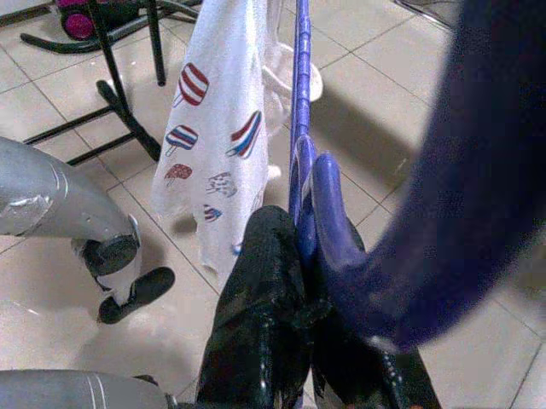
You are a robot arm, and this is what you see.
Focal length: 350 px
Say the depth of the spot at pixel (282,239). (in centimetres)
It's roughly 7.4cm from the lens.
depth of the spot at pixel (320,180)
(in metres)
I'd say 0.081m.
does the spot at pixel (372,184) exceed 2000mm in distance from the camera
no
